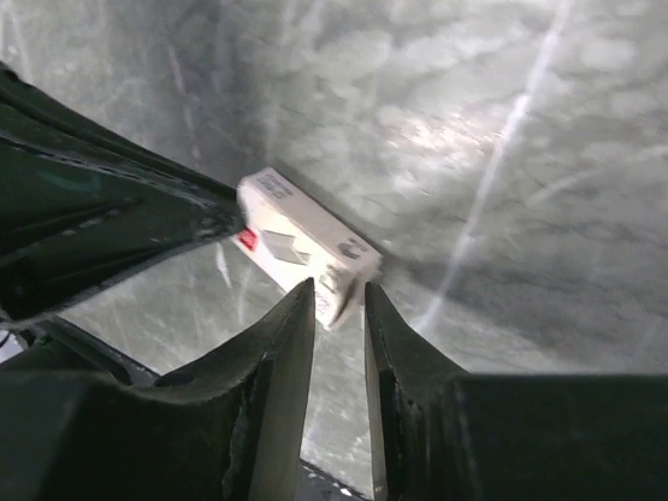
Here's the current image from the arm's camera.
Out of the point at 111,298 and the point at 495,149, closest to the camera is the point at 495,149.
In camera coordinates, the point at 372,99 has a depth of 5.4 inches.
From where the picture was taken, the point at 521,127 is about 4.5 inches away.
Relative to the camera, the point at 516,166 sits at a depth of 4.7 inches.
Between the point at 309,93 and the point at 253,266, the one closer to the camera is the point at 309,93.
